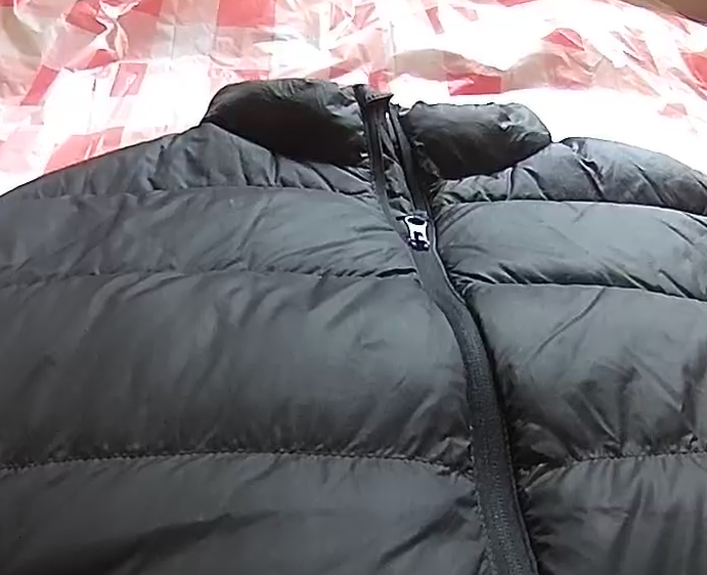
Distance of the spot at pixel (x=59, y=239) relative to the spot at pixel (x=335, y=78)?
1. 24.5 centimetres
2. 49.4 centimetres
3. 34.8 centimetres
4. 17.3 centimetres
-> 3. 34.8 centimetres
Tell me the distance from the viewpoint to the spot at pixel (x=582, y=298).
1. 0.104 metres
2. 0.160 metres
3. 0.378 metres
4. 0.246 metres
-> 4. 0.246 metres
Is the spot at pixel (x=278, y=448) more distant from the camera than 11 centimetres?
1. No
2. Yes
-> 2. Yes
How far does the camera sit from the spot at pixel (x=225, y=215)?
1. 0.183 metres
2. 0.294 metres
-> 2. 0.294 metres
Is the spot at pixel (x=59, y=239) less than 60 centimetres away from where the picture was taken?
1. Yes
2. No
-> 1. Yes
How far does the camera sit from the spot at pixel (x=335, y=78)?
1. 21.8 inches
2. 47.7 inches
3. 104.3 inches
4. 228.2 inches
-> 1. 21.8 inches
